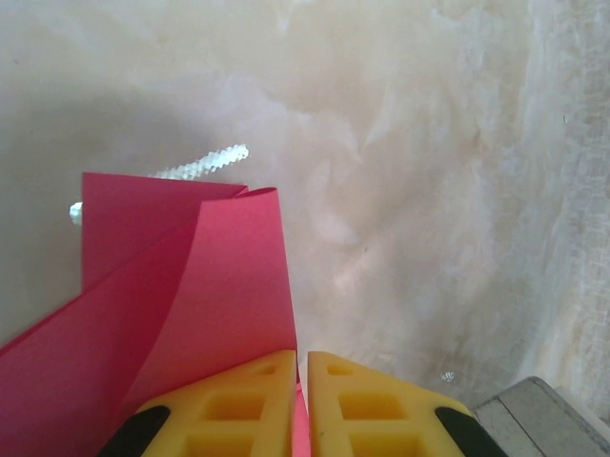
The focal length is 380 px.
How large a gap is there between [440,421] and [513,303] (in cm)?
16.2

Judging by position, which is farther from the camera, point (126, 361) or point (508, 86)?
point (508, 86)

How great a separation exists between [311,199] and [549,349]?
0.747 feet

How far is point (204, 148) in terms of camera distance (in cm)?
7.9

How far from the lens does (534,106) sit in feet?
0.63

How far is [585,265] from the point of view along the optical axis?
0.28 metres

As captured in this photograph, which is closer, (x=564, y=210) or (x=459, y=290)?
(x=459, y=290)

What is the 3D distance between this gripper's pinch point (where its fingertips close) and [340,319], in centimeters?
2.2

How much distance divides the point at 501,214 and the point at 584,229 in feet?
0.49

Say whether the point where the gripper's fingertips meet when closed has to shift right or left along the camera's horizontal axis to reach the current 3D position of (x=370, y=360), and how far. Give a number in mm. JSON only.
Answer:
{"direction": "right", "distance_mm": 22}

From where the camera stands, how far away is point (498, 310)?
0.18m

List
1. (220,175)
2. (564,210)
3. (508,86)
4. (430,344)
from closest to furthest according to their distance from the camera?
(220,175), (430,344), (508,86), (564,210)

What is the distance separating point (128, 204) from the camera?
0.225ft

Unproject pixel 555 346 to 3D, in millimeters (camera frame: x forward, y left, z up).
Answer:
(246, -170, -76)

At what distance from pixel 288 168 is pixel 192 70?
0.03 m

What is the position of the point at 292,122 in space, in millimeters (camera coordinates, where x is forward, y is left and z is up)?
(93, 2, 27)

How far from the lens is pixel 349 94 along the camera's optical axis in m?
0.10

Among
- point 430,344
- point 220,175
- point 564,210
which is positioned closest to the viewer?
point 220,175

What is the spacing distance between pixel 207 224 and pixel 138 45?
3.6 cm

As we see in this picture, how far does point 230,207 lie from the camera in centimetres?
8.0

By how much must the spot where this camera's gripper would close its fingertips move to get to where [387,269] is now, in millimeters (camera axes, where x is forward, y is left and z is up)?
(29, -28, 22)

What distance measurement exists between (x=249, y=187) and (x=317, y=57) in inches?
1.57

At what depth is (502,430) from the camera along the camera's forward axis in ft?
0.33

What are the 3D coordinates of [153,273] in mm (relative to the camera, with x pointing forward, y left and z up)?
(71, 27, -8)

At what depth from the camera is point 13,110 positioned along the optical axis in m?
0.06

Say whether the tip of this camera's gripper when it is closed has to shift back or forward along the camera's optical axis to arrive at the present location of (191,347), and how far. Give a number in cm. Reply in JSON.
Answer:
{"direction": "back", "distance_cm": 1.8}

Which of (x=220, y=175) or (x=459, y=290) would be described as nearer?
(x=220, y=175)
